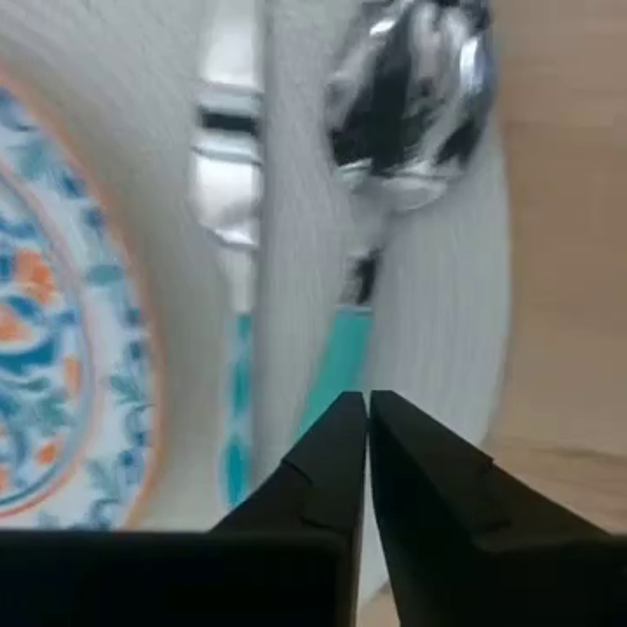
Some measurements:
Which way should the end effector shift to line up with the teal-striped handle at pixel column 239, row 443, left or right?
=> left
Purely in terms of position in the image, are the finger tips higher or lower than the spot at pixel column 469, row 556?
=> higher
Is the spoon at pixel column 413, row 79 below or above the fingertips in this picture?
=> above
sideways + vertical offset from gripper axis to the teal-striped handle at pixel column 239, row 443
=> left by 3.2 centimeters; down by 4.1 centimeters
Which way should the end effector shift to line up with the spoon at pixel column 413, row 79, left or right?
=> right
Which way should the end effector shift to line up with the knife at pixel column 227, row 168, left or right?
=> left
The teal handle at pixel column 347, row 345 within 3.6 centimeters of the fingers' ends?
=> no
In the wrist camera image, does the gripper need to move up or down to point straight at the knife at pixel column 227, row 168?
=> up
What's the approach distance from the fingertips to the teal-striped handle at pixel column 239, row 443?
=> 5.2 centimeters
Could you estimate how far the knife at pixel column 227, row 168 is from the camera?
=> 15.2 centimeters
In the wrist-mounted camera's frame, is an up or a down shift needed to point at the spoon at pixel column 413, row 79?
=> up
